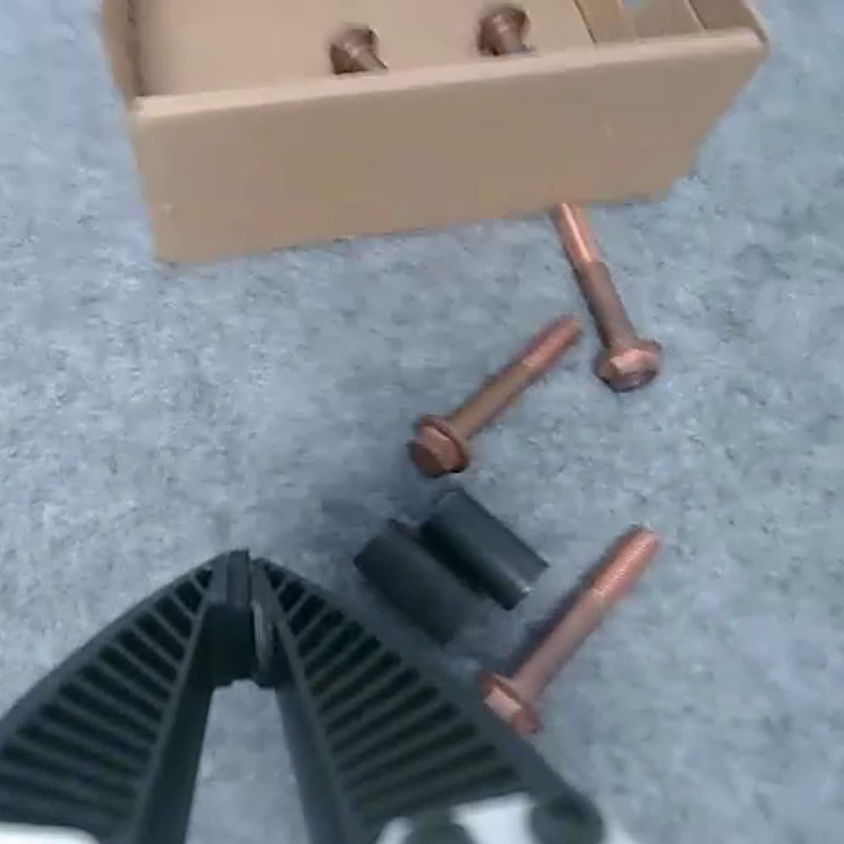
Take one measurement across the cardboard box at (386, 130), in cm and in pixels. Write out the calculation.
Physical span ≈ 18.6 cm
Opposite edges: (131, 130), (708, 130)
Span in pixels = 708 - 131 = 577 px
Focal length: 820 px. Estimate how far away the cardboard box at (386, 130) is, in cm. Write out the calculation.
Depth = focal length · physical span / span in pixels = 820 · 18.6 / 577 = 26.4 cm
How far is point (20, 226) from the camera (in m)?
0.29
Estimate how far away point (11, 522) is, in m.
0.24
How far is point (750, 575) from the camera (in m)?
0.25
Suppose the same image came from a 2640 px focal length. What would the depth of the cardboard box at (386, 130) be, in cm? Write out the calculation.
Depth = focal length · physical span / span in pixels = 2640 · 18.6 / 577 = 85.1 cm
